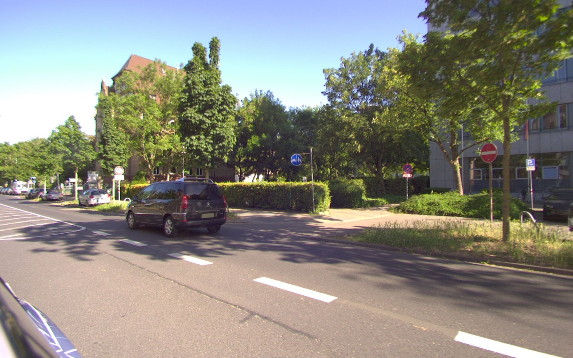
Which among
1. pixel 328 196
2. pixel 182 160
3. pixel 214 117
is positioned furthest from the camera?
pixel 182 160

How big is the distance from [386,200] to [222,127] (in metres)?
15.5

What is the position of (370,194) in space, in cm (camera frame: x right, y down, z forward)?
(737, 130, 2493)

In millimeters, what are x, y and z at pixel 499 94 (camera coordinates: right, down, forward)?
(5633, -2107, 7729)

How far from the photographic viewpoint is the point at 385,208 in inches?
825

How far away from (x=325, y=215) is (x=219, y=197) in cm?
834

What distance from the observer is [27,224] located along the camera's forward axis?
40.4 ft

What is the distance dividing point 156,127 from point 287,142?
15.0 m

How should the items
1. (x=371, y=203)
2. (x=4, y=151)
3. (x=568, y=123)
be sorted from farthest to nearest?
(x=4, y=151) → (x=568, y=123) → (x=371, y=203)

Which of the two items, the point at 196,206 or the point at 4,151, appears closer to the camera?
the point at 196,206

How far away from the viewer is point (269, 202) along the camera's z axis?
58.3ft

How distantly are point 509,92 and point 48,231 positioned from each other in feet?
46.4

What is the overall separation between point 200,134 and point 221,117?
1.28 metres

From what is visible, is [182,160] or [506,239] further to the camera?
[182,160]

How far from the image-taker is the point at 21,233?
10.0 metres

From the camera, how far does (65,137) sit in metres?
27.5

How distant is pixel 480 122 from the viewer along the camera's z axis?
53.0 ft

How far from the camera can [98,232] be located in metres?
10.2

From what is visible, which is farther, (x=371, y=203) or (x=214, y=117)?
(x=371, y=203)

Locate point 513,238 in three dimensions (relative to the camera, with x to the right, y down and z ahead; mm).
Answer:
(5434, 1379, 6998)

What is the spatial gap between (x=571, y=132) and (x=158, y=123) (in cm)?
3588

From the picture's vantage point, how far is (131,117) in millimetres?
29417

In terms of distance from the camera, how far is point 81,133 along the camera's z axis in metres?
28.2
